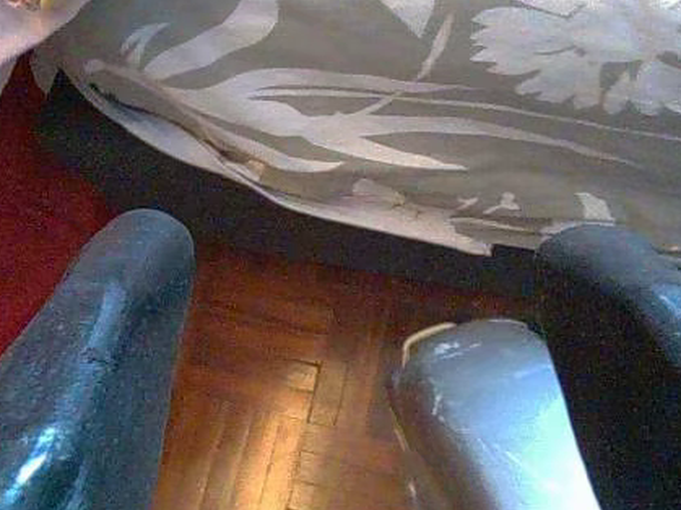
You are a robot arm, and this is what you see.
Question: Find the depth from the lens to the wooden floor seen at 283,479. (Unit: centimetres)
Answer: 59.5cm

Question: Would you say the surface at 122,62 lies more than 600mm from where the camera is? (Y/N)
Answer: N

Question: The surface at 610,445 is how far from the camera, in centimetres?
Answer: 8.4cm

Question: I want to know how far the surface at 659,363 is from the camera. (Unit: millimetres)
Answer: 71mm

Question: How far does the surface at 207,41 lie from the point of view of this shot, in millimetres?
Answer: 309mm

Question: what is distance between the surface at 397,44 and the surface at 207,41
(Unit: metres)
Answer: 0.095m

